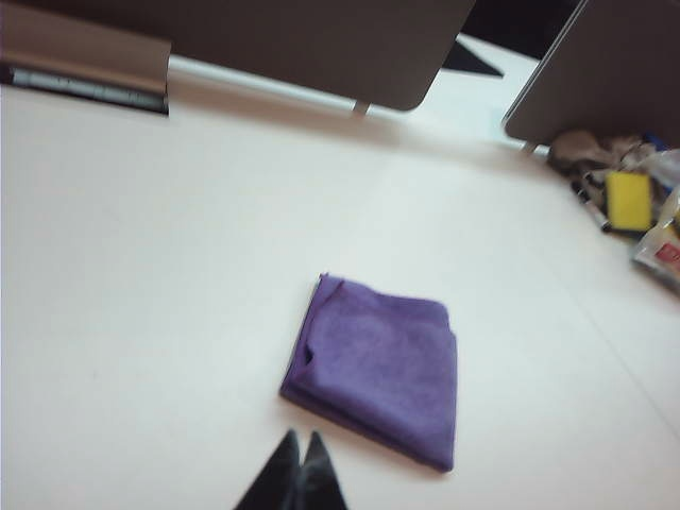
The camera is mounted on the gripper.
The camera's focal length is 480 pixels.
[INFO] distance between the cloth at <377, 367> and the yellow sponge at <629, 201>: 68 cm
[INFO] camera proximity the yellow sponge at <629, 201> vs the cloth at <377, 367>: the cloth
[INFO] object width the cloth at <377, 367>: 15 cm
